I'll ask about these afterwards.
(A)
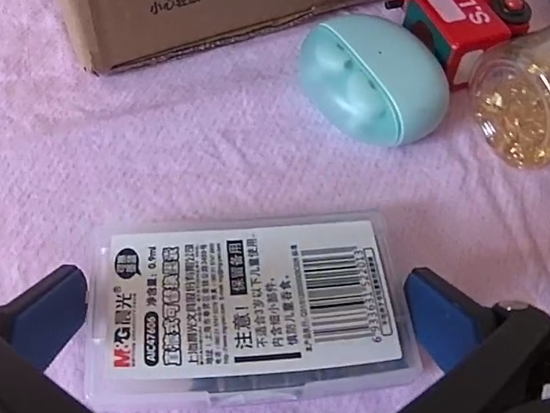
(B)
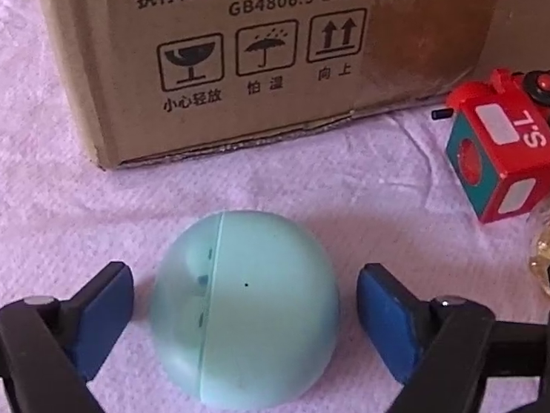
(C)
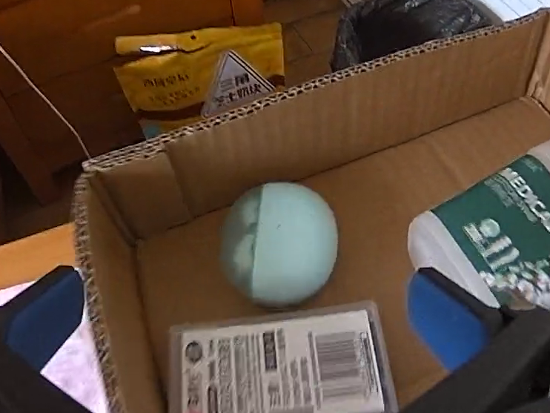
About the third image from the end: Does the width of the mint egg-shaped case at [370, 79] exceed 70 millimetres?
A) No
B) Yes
A
